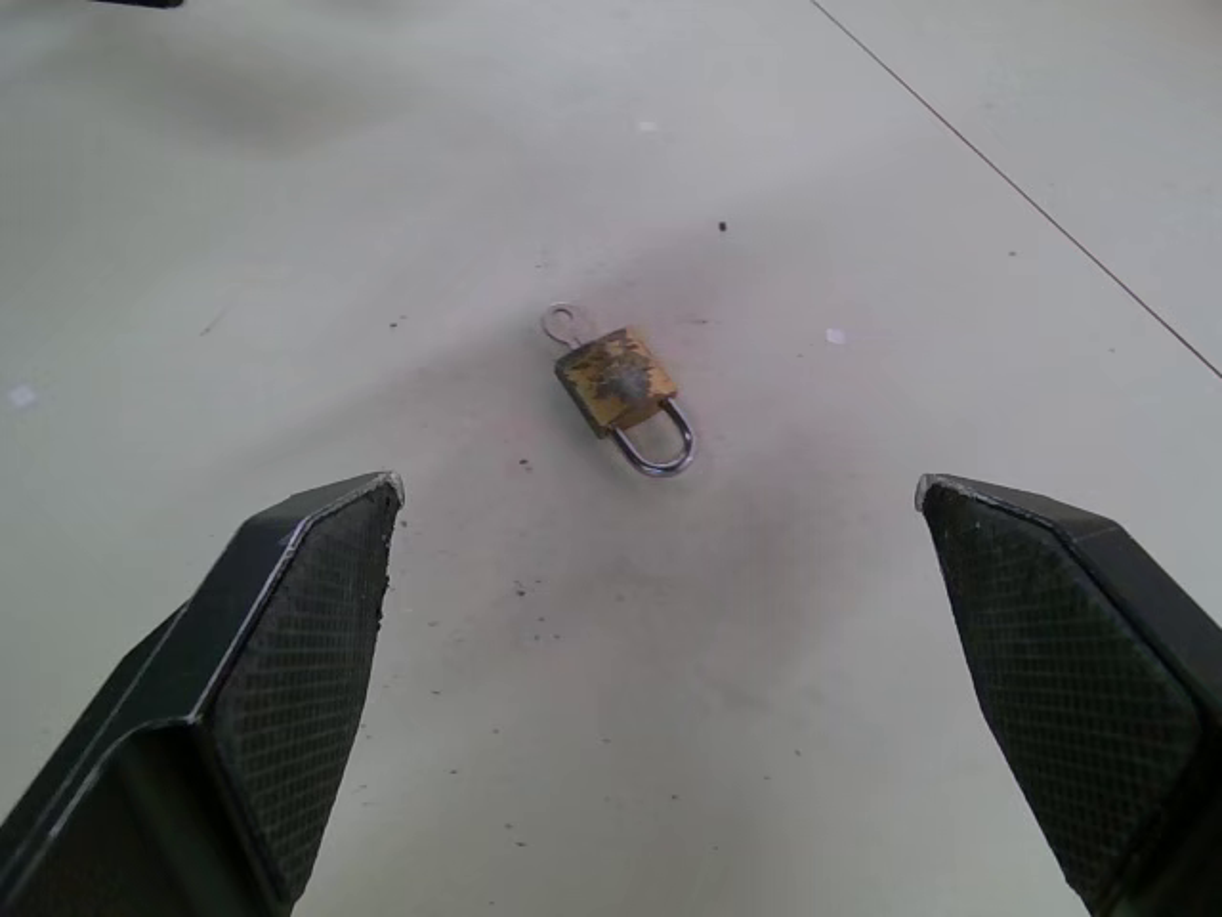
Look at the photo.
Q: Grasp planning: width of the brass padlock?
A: 2.2 cm
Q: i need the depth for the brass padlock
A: 18.3 cm
